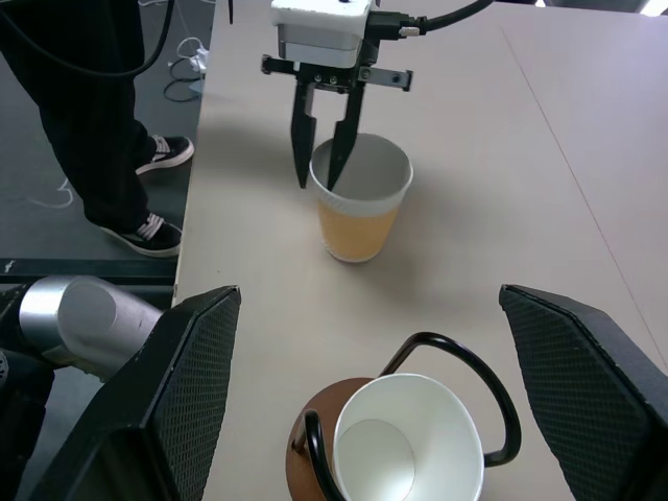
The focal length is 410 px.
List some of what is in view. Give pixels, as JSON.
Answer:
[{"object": "holder", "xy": [333, 401]}]

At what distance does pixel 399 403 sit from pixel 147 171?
49.39 inches

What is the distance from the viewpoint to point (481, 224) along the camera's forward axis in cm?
39.4

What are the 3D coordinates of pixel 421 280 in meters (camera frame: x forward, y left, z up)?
(0.353, -0.079, -0.026)

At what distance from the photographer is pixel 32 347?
36.9cm

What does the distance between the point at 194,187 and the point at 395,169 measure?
0.190m

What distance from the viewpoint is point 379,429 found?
27.3 cm

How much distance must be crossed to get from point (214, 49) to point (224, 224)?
264 mm

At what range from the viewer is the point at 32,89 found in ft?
2.411

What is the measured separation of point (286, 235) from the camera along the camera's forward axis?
365 mm

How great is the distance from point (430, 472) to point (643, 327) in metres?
0.251

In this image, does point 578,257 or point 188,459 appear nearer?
point 188,459

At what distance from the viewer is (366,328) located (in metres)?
0.325

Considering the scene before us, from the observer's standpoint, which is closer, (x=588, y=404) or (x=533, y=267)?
(x=588, y=404)

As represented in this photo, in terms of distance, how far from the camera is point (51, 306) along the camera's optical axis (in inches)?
14.70

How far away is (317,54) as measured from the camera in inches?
8.92

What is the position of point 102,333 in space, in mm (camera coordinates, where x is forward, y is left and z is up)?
(407, 226, -83)

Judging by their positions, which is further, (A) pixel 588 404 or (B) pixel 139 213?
(B) pixel 139 213
